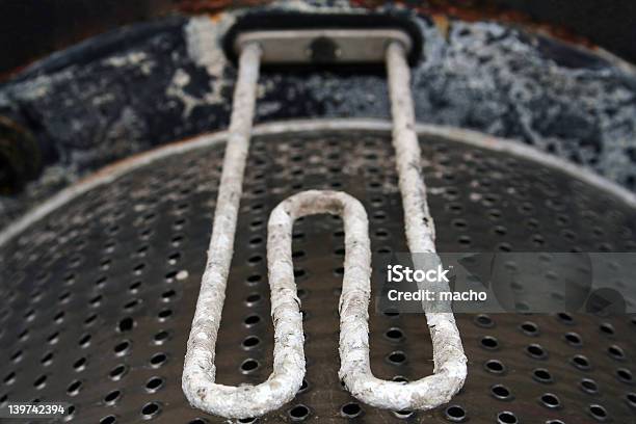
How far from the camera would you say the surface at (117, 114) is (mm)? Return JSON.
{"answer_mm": 457}

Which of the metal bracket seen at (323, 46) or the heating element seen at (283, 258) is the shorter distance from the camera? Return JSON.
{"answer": "heating element"}

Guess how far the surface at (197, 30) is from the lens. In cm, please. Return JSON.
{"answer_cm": 44.6}

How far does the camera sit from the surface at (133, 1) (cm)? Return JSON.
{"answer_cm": 43.7}

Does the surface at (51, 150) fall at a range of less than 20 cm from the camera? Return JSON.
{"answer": false}

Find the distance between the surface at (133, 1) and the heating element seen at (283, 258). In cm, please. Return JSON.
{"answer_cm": 16.3}

